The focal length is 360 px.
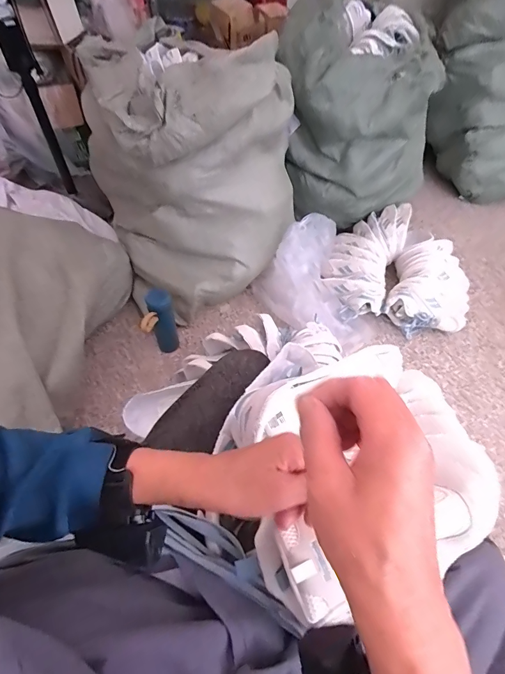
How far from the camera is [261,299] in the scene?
1.222m

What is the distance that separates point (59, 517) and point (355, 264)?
105.7 centimetres

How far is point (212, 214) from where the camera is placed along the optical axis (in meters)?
0.996

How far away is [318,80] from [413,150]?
0.396 m

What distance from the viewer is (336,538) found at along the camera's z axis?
0.564 ft

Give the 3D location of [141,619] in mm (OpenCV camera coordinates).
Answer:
(-87, 221, 283)

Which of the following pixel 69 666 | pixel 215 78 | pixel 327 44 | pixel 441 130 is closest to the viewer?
pixel 69 666

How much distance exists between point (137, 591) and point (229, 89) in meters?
0.890

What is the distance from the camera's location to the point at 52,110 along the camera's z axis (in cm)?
136.0

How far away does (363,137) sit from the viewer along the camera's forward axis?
1.050 meters

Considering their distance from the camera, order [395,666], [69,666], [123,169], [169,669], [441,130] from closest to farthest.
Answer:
[395,666], [69,666], [169,669], [123,169], [441,130]

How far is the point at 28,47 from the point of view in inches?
54.41

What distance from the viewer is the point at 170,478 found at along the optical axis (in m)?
0.286

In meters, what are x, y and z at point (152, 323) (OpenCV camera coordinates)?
(-0.260, -0.036, 0.938)

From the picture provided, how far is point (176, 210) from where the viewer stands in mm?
989

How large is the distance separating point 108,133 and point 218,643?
114.9 centimetres

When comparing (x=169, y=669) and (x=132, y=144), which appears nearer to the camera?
(x=169, y=669)

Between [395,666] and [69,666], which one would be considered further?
[69,666]

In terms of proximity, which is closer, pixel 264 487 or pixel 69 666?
pixel 69 666

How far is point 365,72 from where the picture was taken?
36.55 inches

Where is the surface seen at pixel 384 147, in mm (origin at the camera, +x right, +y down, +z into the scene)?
(396, -569, 1081)

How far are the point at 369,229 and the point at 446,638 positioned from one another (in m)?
1.265

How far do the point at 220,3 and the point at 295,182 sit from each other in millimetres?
650
